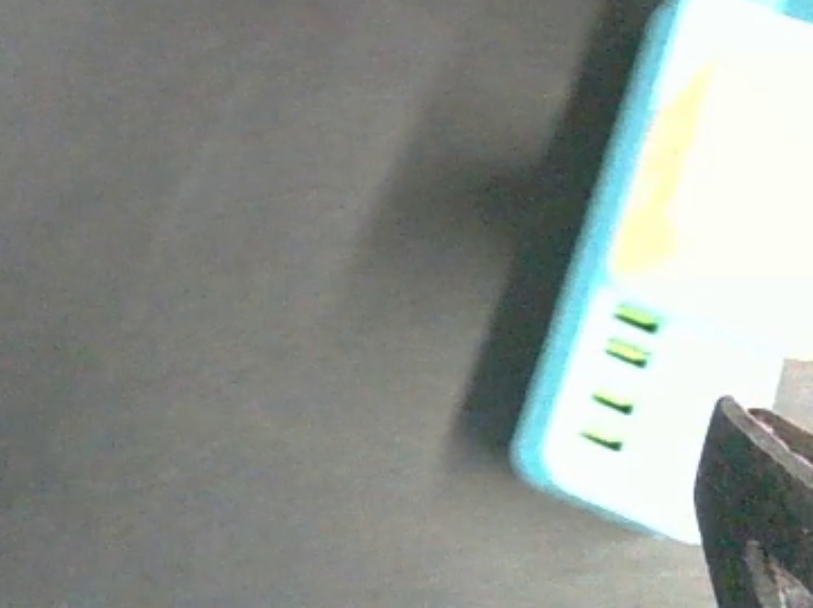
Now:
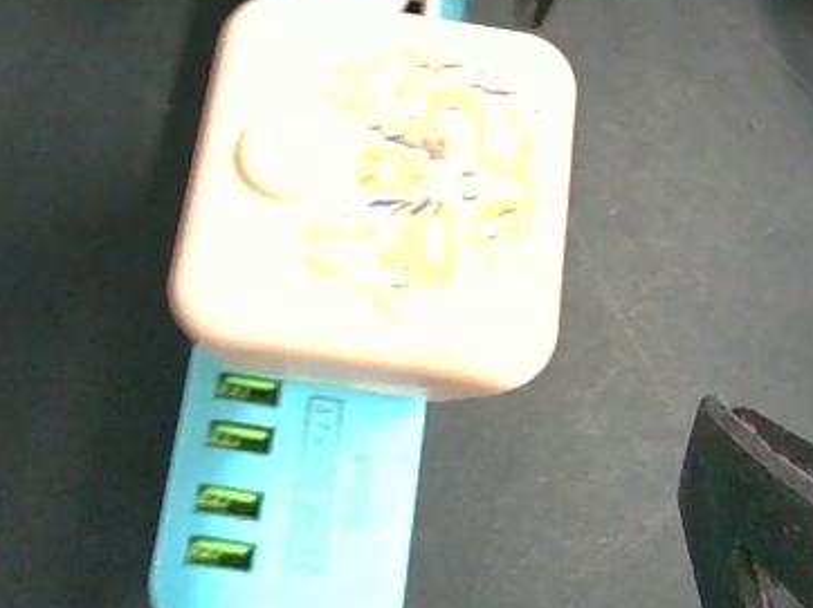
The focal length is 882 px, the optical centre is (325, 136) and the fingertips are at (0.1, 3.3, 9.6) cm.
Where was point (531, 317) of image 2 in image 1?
out of view
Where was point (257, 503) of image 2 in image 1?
[629, 404]
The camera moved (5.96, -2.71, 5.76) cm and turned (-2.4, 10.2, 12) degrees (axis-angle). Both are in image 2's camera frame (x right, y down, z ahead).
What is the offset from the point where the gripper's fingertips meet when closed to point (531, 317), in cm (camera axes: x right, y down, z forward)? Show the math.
Match in image 1: out of view, so can't triangulate
Depth by eye ≈ 12.7 cm
Right of the camera = (x - centre x) · depth / focal length = (531 - 325) · 12.7 / 882 = 3.0 cm
Down from the camera = (y - centre y) · depth / focal length = (317 - 136) · 12.7 / 882 = 2.6 cm
From the fingertips = (right, down, depth) - fingertips = (3.0, 2.6, 12.7) - (0.1, 3.3, 9.6) = (2.9, -0.7, 3.1) cm
Would the fingertips close on that exact spot? no
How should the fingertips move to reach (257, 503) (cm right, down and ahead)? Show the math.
Match in image 1: (629, 404)
Lens distortion: small
Corrected for the turn = (629, 404) rotated by (2.4, -10.2, -12) degrees = (502, 304)
Shift in x = 502 - 257 = 245 px
Pixels from centre = 502 - 325 = 177 px
Depth = (focal length · move right - pixels from centre · move ahead) / shift = (882 · 5.96 - 177 · 5.76) / 245 = (5256.72 - 1019.52) / 245 = 4237.2 / 245 = 17.3 cm
Right of the camera = (x - centre x) · depth / focal length = (257 - 325) · 17.3 / 882 = -1.3 cm
Down from the camera = (y - centre y) · depth / focal length = (503 - 136) · 17.3 / 882 = 7.2 cm
From the fingertips = (right, down, depth) - fingertips = (-1.3, 7.2, 17.3) - (0.1, 3.3, 9.6) = (-1.4, 3.9, 7.7) cm
Would the fingertips close on that exact spot? no
